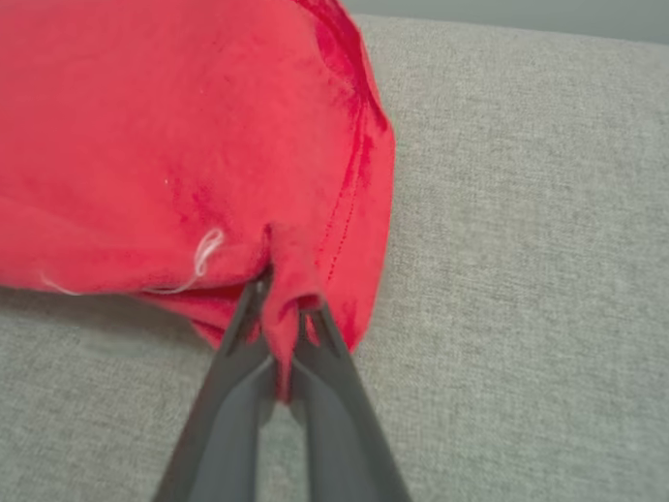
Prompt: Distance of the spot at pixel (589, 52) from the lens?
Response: 257 mm

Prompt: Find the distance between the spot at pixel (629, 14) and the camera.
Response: 406 mm

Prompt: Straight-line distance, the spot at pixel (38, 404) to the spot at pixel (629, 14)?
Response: 486 mm

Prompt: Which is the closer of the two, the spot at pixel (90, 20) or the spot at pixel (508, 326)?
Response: The spot at pixel (508, 326)

